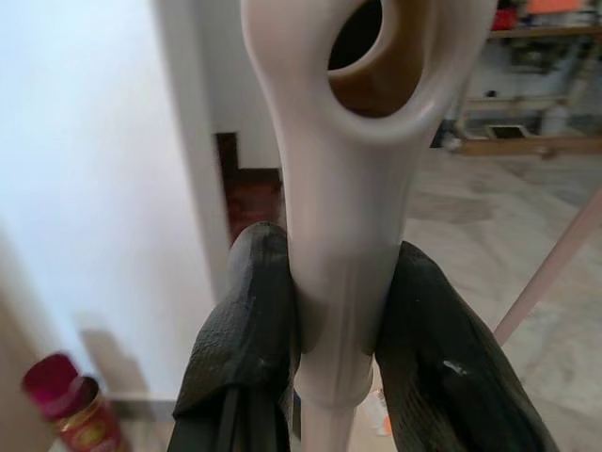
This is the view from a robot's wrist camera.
straight-line distance the red can at (70, 414) to the spot at pixel (375, 347):
35.4 inches
estimated depth of the red can at (70, 414):
29.7 inches
farthest of the spot at pixel (375, 347) and the spot at pixel (314, 431):
the spot at pixel (314, 431)
farther item, the spot at pixel (52, 316) vs the spot at pixel (388, 326):
the spot at pixel (52, 316)
nearer the camera, the spot at pixel (572, 395) or the spot at pixel (363, 229):
the spot at pixel (363, 229)
the spot at pixel (468, 63) depth value:
2.4 inches
